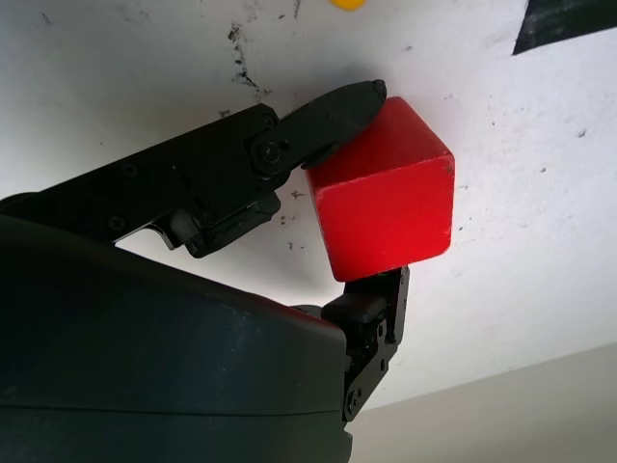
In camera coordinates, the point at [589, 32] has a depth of 6 in.
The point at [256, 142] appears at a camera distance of 3 in.
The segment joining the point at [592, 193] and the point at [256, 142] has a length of 10 in.
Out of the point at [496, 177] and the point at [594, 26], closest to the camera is the point at [594, 26].
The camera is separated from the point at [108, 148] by 6 in.
